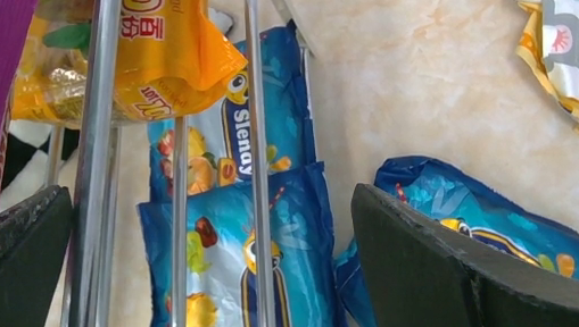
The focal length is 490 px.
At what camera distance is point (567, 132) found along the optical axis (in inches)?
17.78

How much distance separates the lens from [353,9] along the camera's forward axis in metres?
0.550

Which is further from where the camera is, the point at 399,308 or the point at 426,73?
the point at 426,73

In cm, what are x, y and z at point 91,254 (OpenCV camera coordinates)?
(-5.9, 2.8, 14.3)

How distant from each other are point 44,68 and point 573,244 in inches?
15.56

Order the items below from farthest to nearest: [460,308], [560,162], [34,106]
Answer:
[560,162] → [34,106] → [460,308]

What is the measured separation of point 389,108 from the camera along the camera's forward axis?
505mm

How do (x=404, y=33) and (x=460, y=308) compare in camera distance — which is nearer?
(x=460, y=308)

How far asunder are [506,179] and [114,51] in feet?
1.255

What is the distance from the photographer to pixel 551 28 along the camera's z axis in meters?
0.447

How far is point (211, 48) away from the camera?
0.950ft

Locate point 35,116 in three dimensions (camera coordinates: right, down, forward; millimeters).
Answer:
(-169, -31, 307)

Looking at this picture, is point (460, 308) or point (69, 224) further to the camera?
point (69, 224)

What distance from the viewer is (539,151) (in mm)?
453

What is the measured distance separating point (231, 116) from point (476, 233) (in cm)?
22.8

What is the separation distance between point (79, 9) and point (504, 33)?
394mm

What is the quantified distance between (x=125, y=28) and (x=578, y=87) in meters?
0.373

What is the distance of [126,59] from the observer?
279mm

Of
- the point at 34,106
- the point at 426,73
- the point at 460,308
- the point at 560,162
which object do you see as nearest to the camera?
the point at 460,308

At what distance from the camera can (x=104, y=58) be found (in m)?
0.163

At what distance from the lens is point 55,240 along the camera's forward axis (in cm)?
12.7

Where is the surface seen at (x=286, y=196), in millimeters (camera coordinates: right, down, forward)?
(-4, 29, 436)

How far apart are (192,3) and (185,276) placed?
0.181 metres
